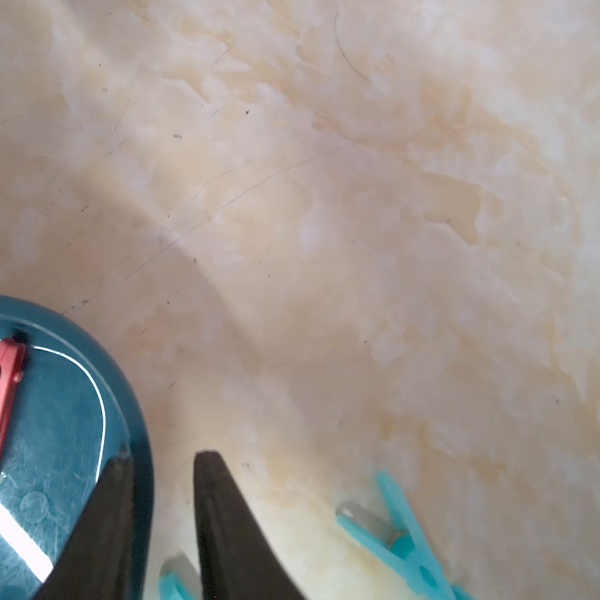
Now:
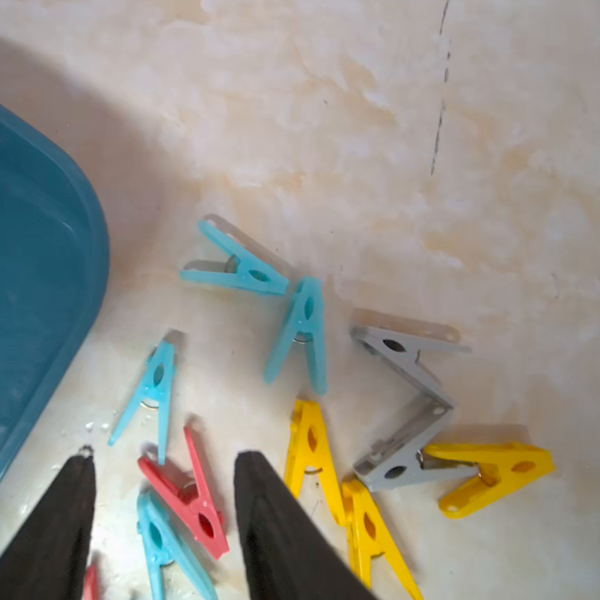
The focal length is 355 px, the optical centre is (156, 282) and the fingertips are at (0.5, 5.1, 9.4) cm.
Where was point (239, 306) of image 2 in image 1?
[379, 582]
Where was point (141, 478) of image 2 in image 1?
out of view
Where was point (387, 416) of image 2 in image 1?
out of view
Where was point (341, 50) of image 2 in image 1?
[595, 353]
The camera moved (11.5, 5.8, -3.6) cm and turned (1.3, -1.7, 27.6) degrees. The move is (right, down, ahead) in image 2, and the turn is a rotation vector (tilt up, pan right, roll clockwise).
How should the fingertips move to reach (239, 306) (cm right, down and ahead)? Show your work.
Match in image 1: (379, 582)
Lens distortion: small
Without the rotation = (379, 582) rotated by (-1.3, 1.7, -27.6) degrees = (519, 457)
Parallax in x = 519 - 239 = 280 px
Pixels from centre = 519 - 156 = 363 px
Depth = (focal length × move right - pixels from centre × move ahead) / parallax = (355 × 11.5 - 363 × (-3.6)) / 280 = (4082.5 - (-1306.8)) / 280 = 5389.3 / 280 = 19.2 cm
Right of the camera = (x - centre x) × depth / focal length = (239 - 156) × 19.2 / 355 = 4.5 cm
Down from the camera = (y - centre y) × depth / focal length = (306 - 282) × 19.2 / 355 = 1.3 cm
From the fingertips = (right, down, depth) - fingertips = (4.5, 1.3, 19.2) - (0.5, 5.1, 9.4) = (4.0, -3.8, 9.8) cm
If I closed now, would that point be between the fingertips? no
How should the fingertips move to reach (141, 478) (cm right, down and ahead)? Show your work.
Match in image 1: out of view, so can't triangulate
Estimated depth ≈ 18.7 cm
Right of the camera ≈ -0.8 cm
Down from the camera ≈ 9.6 cm
From the fingertips = (right, down, depth) - fingertips = (-0.8, 9.6, 18.7) - (0.5, 5.1, 9.4) = (-1.3, 4.5, 9.3) cm
If I closed now, would that point be between the fingertips? no
